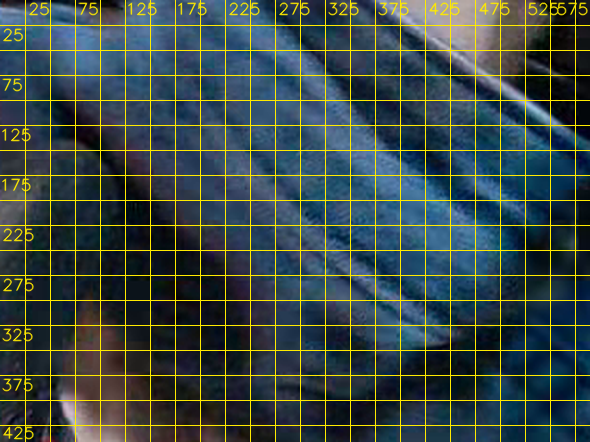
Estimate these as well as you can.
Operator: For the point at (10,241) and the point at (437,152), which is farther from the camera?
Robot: The point at (437,152)
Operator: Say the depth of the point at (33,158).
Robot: 0.090 meters
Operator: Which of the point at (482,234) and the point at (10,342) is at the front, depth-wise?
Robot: The point at (10,342)
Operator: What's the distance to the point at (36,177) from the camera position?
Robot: 0.085 meters
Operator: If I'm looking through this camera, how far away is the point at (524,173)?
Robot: 0.110 meters
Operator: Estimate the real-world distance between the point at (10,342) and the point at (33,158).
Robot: 0.026 meters
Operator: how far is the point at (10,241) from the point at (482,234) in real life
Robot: 0.066 meters
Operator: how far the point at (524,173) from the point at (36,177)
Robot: 0.066 meters
